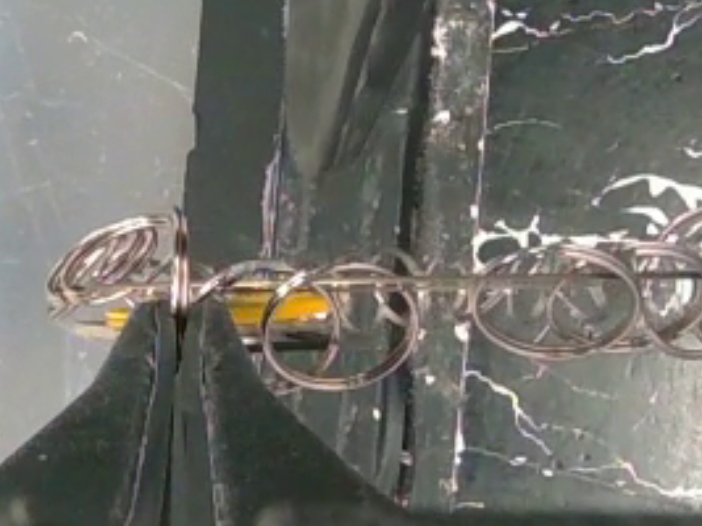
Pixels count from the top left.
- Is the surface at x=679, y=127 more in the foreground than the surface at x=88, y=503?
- No.
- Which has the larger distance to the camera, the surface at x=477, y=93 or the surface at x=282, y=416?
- The surface at x=477, y=93.
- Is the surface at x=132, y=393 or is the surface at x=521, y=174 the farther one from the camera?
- The surface at x=521, y=174.
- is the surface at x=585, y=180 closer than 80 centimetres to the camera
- Yes.
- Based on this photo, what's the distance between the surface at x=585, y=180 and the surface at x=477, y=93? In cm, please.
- About 5.8 centimetres.
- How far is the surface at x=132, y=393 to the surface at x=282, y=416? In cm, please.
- About 1.6 centimetres.
